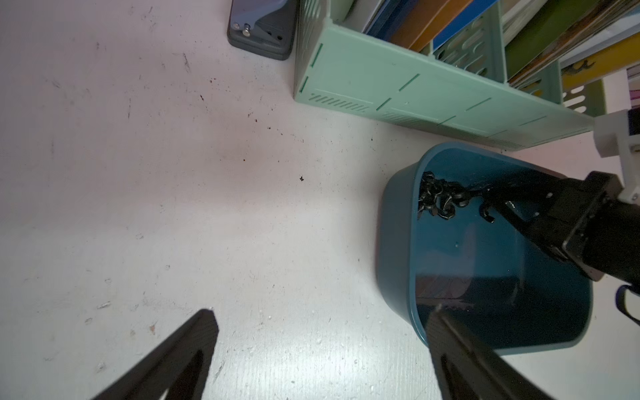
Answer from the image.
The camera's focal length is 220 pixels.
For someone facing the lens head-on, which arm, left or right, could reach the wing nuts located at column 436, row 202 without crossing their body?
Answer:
left
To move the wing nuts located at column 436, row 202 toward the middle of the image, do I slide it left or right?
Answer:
left
